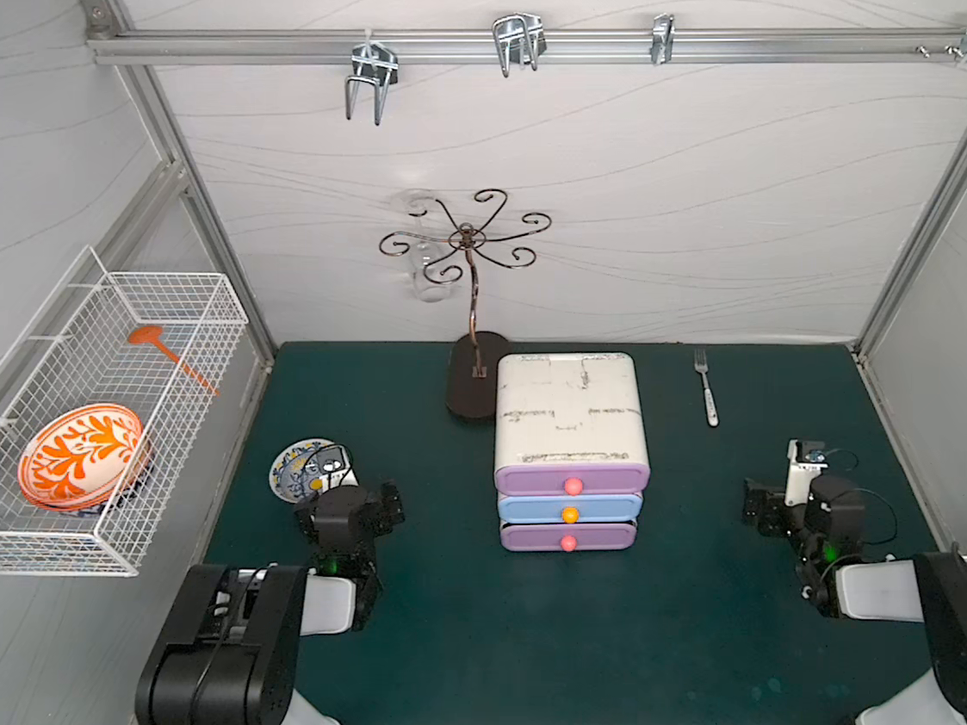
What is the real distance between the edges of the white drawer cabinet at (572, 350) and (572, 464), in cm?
17.8
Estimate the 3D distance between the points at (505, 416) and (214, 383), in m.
0.353
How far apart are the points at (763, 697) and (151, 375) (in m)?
0.874
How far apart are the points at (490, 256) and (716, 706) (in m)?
0.684
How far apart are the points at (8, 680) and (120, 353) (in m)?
0.373
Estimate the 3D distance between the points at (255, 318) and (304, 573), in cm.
78.5
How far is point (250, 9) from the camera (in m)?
0.808
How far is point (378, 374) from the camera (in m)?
1.175
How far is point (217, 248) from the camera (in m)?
1.042
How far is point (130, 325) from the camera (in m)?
0.805
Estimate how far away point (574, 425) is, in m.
0.828
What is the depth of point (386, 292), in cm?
115.7
